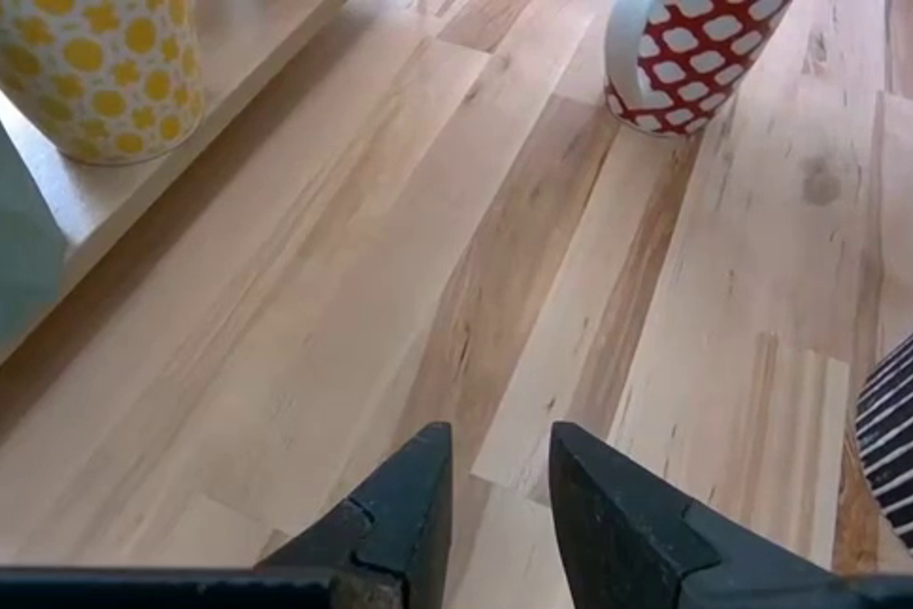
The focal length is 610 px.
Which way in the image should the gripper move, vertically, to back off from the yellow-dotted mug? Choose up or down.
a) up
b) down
b)

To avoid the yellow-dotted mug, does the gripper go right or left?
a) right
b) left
a)

